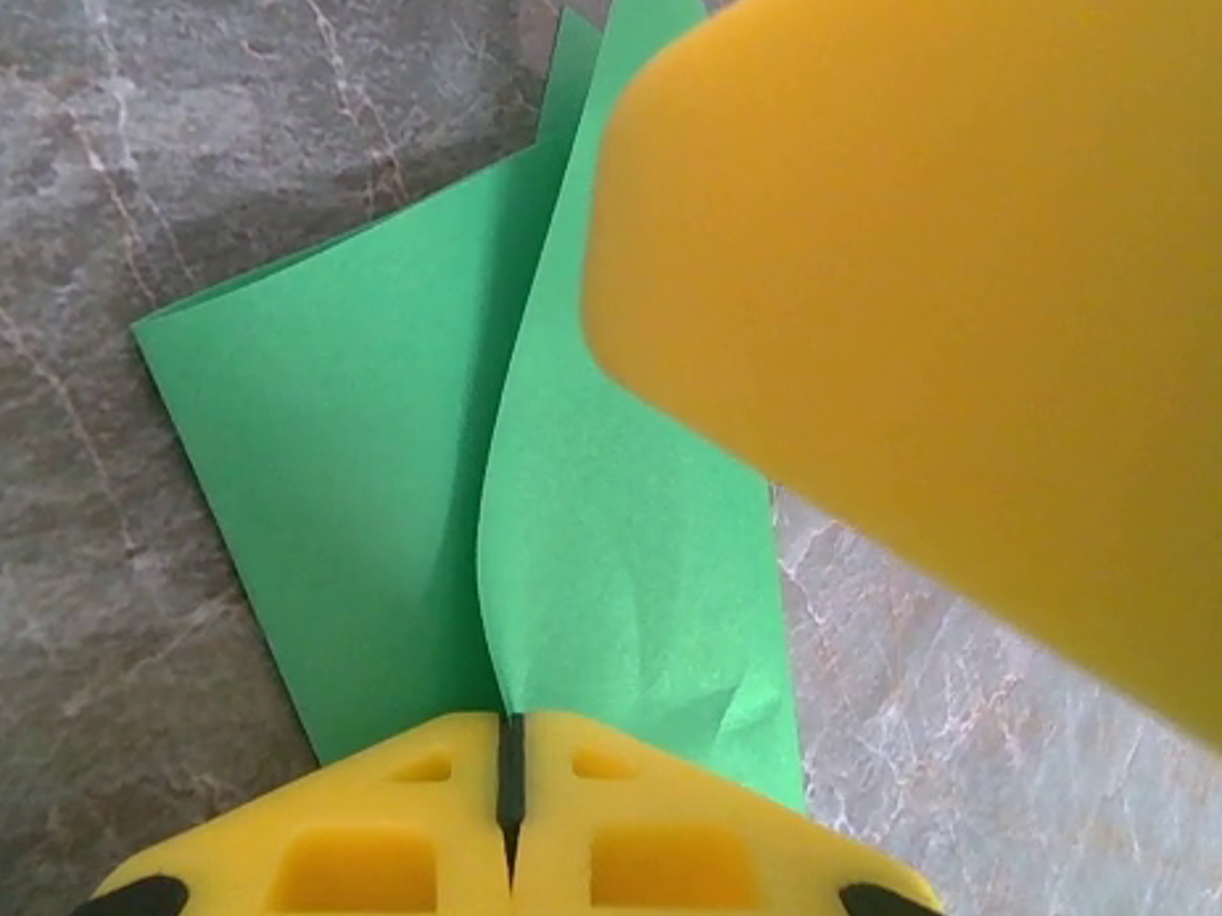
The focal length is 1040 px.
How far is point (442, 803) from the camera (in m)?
0.073
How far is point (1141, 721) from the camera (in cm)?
24.9
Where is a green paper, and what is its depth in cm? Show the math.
Location: (331, 381)
Opposite edges: (141, 344), (496, 395)
Apparent span = sqrt((496 - 141)^2 + (395 - 344)^2) = 359 px
Physical span ≈ 3.1 cm
Depth = focal length * physical span / apparent span = 1040 * 3.1 / 359 = 9.0 cm
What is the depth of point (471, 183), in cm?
9.7
